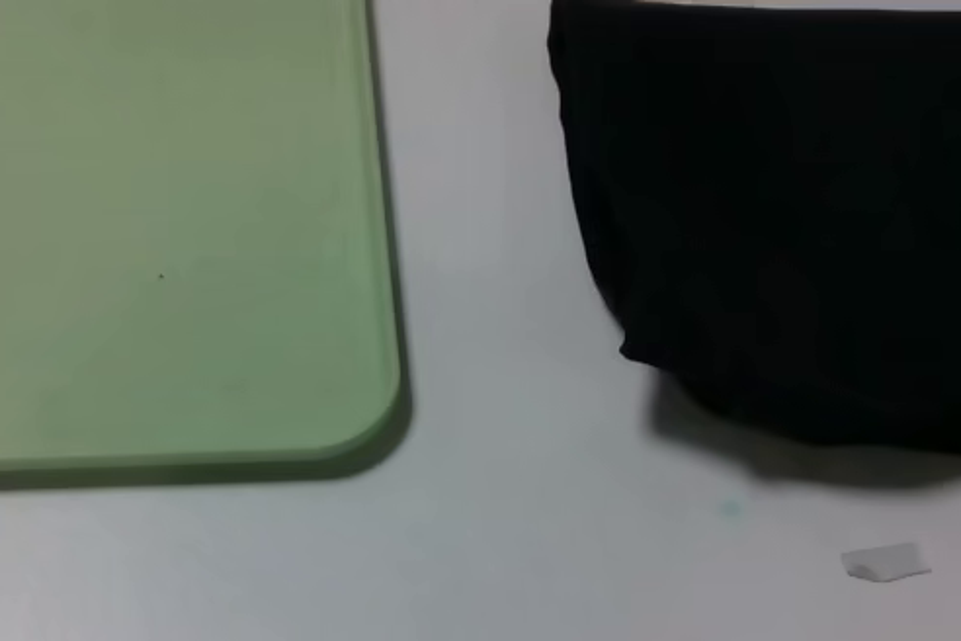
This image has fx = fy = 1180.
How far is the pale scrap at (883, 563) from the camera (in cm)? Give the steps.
Actual span ≈ 2.7 cm
Opposite edges: (845, 570), (921, 558)
Span in pixels = sqrt((921 - 845)^2 + (570 - 558)^2) = 77 px
Distance from the camera = focal length * actual span / span in pixels = 1180 * 2.7 / 77 = 41.4 cm
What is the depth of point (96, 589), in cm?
38.9
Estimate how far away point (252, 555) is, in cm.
39.8
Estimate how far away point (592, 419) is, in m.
0.432
